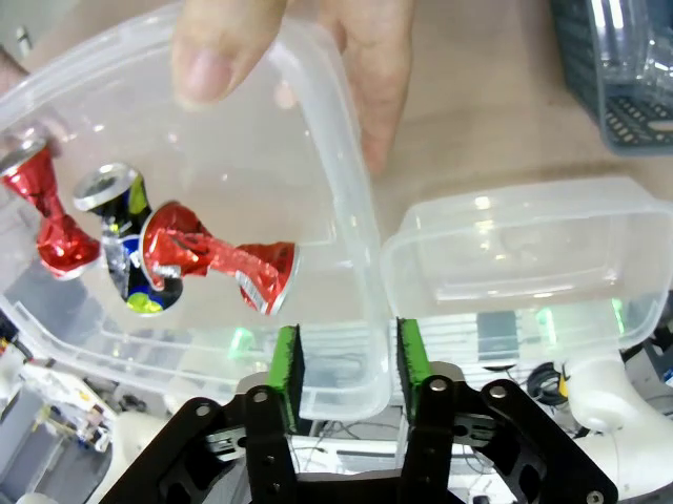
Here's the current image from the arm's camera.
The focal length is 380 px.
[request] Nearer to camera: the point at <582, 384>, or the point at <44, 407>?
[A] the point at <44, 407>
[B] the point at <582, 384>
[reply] [B] the point at <582, 384>
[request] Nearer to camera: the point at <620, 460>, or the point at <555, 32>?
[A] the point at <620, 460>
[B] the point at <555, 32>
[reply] [B] the point at <555, 32>
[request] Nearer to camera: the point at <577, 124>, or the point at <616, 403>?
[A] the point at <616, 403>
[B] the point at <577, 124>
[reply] [B] the point at <577, 124>
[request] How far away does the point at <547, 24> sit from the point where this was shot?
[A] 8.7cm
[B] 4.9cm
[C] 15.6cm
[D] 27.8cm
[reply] [D] 27.8cm
